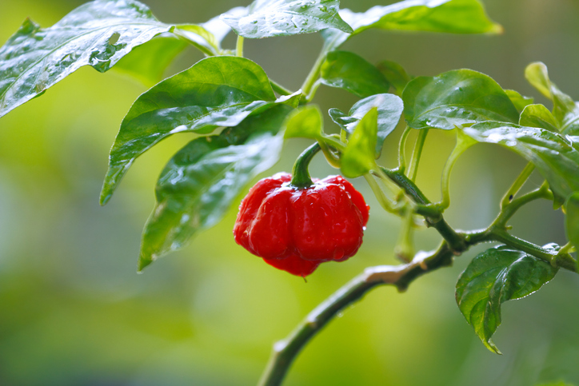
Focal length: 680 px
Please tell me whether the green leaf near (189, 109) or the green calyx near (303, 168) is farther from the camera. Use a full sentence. Out of the green leaf near (189, 109) and the green calyx near (303, 168), the one further from the camera is the green calyx.
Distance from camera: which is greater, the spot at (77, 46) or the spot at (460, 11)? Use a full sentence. Seen from the camera, of the spot at (77, 46) and the spot at (460, 11) the further one is the spot at (460, 11).
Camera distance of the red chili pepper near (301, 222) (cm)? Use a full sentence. In this image, the depth of the red chili pepper near (301, 222) is roughly 21.9 cm.
